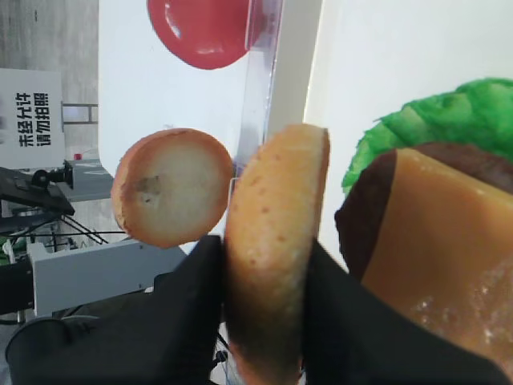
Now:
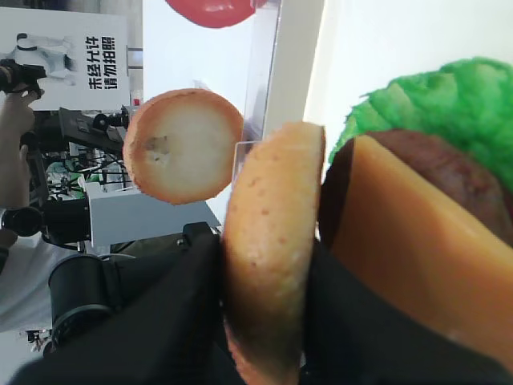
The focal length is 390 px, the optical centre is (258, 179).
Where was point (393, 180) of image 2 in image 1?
[440, 185]
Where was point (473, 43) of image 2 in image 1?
[470, 70]
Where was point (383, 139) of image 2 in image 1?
[424, 150]
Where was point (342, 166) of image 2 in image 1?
[372, 181]
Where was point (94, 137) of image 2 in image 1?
[34, 195]
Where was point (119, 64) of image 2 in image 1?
[53, 120]
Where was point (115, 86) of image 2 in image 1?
[49, 142]
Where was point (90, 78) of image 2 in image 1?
[21, 135]
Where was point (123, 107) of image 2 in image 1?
[66, 161]
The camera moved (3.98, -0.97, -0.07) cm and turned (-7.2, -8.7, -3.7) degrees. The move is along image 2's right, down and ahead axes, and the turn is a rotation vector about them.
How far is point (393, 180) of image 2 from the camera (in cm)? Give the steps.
Match in image 1: (440, 185)
Lens distortion: small
Corrected for the turn = (440, 185) rotated by (7.2, 8.7, 3.7) degrees = (520, 149)
Disparity in x = 520 - 393 = 127 px
Pixels from centre = 520 - 258 = 262 px
Depth = (focal length * move right - pixels from centre * move ahead) / disparity = (390 * 3.98 - 262 * (-0.07)) / 127 = (1552.2 - (-18.34)) / 127 = 1570.54 / 127 = 12.4 cm
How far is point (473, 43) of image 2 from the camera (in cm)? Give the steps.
Match in image 1: (470, 70)
Lens distortion: small
Corrected for the turn = (470, 70) rotated by (7.2, 8.7, 3.7) degrees = (577, 18)
Disparity in x = 577 - 473 = 104 px
Pixels from centre = 577 - 258 = 319 px
Depth = (focal length * move right - pixels from centre * move ahead) / disparity = (390 * 3.98 - 319 * (-0.07)) / 104 = (1552.2 - (-22.33)) / 104 = 1574.53 / 104 = 15.1 cm
